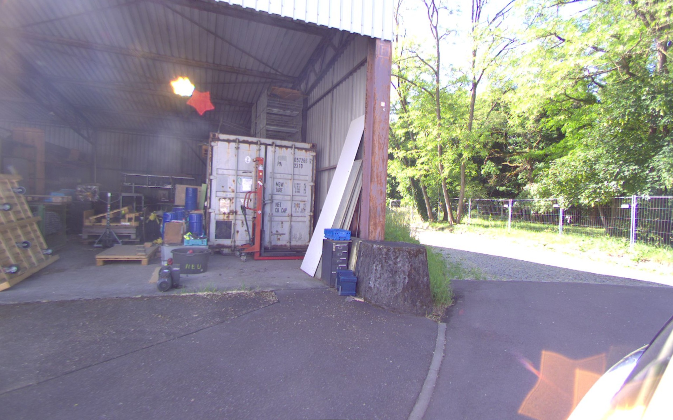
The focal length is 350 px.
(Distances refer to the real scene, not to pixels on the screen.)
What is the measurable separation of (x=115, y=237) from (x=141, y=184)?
998 cm

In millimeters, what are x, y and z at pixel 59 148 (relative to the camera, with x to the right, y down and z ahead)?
(-10999, -2241, 14054)

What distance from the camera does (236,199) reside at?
7745 millimetres

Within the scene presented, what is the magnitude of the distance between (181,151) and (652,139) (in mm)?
19622

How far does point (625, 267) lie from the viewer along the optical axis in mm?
9251

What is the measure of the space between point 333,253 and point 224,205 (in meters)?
3.45

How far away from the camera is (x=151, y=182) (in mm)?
17401

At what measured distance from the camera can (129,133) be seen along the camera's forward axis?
16.9 metres

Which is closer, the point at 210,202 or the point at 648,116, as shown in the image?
the point at 210,202

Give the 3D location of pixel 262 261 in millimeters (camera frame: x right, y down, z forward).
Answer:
(-1419, 1090, 7096)

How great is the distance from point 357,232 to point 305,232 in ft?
7.81

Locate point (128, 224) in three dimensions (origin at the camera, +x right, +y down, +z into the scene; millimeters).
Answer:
(-4941, 432, 8439)

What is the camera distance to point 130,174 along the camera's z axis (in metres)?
16.1

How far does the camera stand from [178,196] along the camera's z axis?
9387mm

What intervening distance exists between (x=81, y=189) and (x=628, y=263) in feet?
52.8

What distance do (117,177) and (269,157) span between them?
12623 mm

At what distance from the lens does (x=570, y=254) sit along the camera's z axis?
11453mm

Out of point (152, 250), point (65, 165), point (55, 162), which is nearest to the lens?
point (152, 250)

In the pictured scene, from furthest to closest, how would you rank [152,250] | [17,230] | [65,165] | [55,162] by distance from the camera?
[65,165] → [55,162] → [152,250] → [17,230]

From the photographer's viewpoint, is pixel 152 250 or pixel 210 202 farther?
pixel 210 202

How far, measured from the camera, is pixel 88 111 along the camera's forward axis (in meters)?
13.9

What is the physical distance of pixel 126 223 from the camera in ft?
27.5
